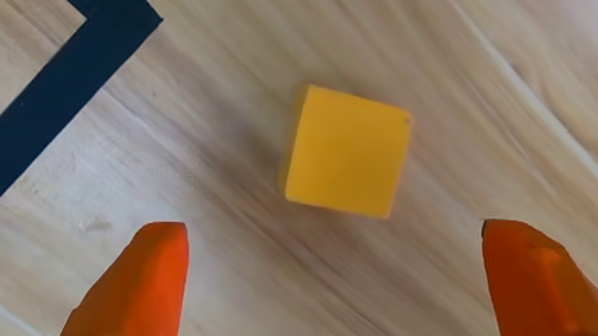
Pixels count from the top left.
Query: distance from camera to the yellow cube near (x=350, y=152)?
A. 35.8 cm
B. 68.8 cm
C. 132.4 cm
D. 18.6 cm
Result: D
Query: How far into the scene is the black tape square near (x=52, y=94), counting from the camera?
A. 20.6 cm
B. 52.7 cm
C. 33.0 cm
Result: A
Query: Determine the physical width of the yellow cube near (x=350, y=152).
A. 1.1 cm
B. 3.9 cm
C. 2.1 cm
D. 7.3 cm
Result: B
